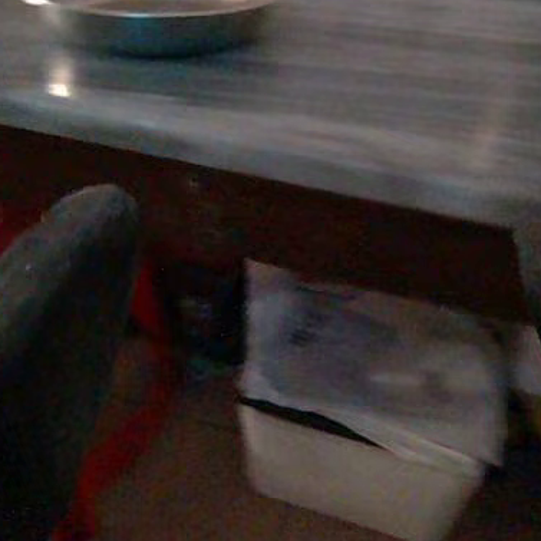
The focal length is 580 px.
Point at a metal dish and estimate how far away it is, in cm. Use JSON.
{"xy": [126, 2], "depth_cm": 38.3}
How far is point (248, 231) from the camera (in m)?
0.279
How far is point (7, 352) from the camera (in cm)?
6.1
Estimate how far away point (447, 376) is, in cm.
71.2
